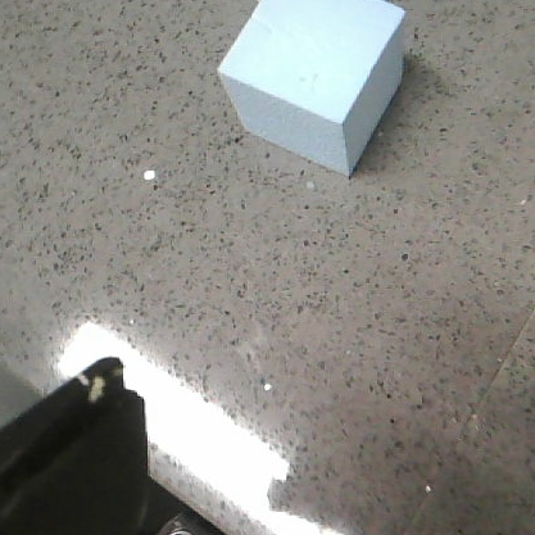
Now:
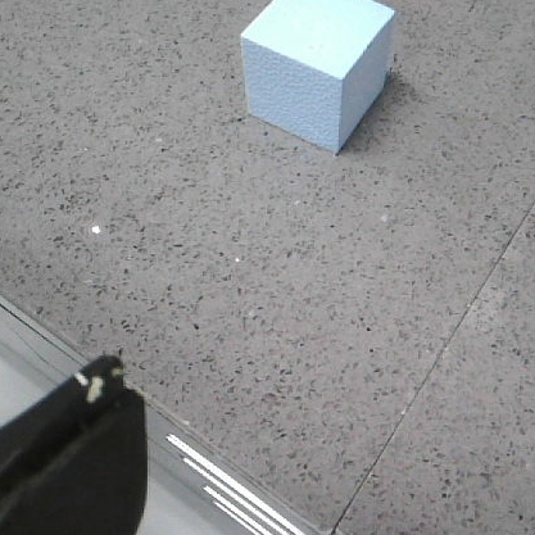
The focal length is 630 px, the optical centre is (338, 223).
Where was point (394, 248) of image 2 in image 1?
[416, 295]
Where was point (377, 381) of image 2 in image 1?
[399, 456]
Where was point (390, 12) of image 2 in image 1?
[399, 12]
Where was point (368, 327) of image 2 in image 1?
[389, 394]
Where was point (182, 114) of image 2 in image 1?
[173, 139]
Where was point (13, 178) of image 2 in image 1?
[2, 236]
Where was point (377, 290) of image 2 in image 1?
[398, 348]
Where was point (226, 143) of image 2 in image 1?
[224, 172]
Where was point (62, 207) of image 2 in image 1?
[56, 267]
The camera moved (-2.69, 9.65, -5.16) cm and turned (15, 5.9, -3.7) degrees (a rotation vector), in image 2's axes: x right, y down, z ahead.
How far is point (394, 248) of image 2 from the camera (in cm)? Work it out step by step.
Same point in image 1: (416, 295)
Lens distortion: small
With the camera's turn undone = (416, 295) rotated by (-15, -5.9, 3.7) degrees = (343, 473)
Disparity in y = 473 - 248 = 225 px
Pixels from centre = 473 - 223 = 250 px
Depth = (focal length × move down - pixels from centre × move ahead) / disparity = (630 × 9.65 - 250 × (-5.16)) / 225 = (6079.5 - (-1290)) / 225 = 7369.5 / 225 = 32.8 cm
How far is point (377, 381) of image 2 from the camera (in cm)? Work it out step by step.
Same point in image 1: (399, 456)
Lens distortion: small
With the camera's turn undone = (399, 456) rotated by (-15, -5.9, 3.7) degrees = (315, 670)
Disparity in y = 670 - 381 = 289 px
Pixels from centre = 670 - 223 = 447 px
Depth = (focal length × move down - pixels from centre × move ahead) / disparity = (630 × 9.65 - 447 × (-5.16)) / 289 = (6079.5 - (-2306.52)) / 289 = 8386.02 / 289 = 29.0 cm
